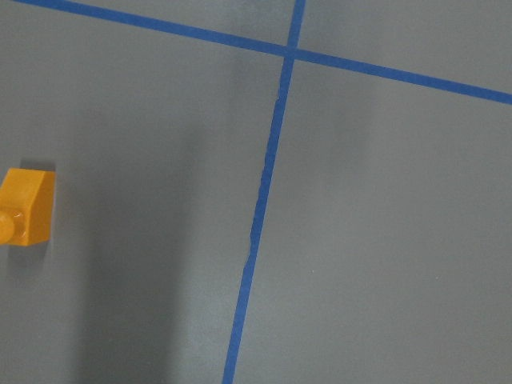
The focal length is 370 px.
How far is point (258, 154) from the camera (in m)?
0.349
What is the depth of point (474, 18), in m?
0.360
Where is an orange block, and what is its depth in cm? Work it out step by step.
Position in the image: (27, 190)
Edge pixels: (23, 244), (28, 169)
Size in pixels = sqrt((28 - 23)^2 + (244 - 169)^2) = 75 px
Physical size ≈ 6.5 cm
Depth = focal length * physical size / size in pixels = 370 * 6.5 / 75 = 32.1 cm
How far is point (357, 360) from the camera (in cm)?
35.8
